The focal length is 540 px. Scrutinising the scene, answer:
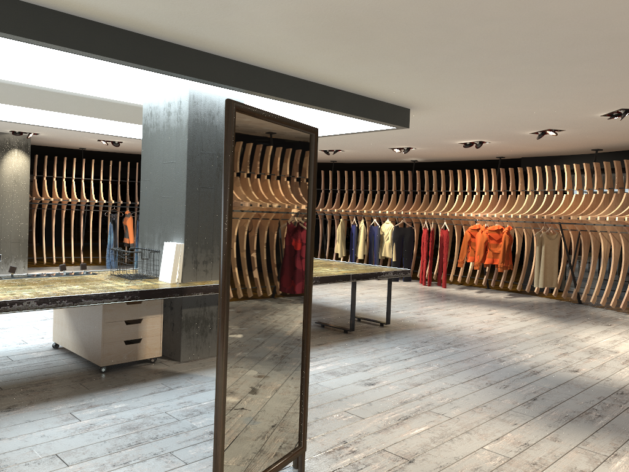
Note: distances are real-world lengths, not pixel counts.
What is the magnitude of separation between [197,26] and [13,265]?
8744 millimetres

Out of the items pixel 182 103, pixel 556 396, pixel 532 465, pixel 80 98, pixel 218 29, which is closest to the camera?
pixel 532 465

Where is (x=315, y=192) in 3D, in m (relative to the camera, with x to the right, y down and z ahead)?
(0.01, -0.18, 2.96)

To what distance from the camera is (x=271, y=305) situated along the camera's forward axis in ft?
8.72

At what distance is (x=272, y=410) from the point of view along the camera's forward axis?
2712 mm

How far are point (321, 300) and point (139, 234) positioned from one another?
160 inches

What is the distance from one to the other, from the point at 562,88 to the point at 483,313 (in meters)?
3.98

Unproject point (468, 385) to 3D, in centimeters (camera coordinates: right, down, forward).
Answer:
(132, 137, 469)

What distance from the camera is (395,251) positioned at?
39.3ft

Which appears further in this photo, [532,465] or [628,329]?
[628,329]

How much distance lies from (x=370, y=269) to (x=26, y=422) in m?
4.36

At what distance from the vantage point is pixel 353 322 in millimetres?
6550

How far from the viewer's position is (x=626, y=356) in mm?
5964

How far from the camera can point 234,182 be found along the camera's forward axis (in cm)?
236

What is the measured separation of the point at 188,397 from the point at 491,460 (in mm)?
2190

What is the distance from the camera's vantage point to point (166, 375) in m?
4.66

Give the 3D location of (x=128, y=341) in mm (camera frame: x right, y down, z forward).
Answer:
(-1842, 1137, 5398)

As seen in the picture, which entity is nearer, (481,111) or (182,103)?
(182,103)

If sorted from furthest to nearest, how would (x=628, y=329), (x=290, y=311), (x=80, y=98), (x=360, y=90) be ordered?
(x=628, y=329)
(x=80, y=98)
(x=360, y=90)
(x=290, y=311)

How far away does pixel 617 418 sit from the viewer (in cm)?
403

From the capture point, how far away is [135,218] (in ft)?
43.6

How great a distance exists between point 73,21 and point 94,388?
9.01 ft

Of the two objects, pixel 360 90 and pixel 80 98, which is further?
pixel 80 98
